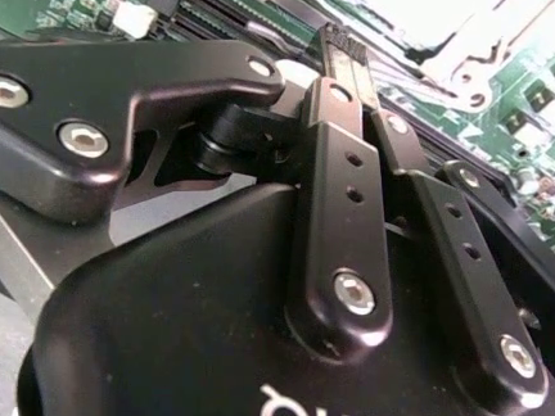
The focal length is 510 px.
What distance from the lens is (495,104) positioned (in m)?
0.163

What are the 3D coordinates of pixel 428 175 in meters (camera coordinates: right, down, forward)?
(0.037, -0.008, 0.127)

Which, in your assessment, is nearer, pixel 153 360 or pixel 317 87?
pixel 153 360

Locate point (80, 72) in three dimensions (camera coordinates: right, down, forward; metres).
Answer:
(-0.036, -0.025, 0.094)

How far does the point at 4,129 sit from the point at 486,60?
0.428 feet

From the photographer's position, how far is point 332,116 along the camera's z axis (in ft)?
0.399

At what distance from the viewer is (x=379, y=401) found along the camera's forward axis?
0.231 feet

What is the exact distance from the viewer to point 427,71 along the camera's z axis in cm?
15.3

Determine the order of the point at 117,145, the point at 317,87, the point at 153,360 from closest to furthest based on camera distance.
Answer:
the point at 153,360 → the point at 117,145 → the point at 317,87

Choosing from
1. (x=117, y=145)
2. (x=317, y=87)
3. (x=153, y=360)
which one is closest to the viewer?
(x=153, y=360)

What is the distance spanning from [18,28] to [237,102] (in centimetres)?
7.1

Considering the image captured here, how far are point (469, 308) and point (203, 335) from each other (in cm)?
4.6

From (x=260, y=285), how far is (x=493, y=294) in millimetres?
44

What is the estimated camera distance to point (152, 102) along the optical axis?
0.101 metres

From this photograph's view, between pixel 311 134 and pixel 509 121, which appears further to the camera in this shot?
pixel 509 121

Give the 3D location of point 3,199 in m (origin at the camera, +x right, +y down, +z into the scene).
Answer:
(-0.044, -0.001, 0.082)

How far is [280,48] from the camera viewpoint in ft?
0.479

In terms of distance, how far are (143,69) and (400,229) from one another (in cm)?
6.3

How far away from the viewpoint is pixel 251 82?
0.397ft

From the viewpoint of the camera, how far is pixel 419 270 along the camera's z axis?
0.100 meters

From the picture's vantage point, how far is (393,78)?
0.155m

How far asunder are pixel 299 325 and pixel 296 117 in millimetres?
69
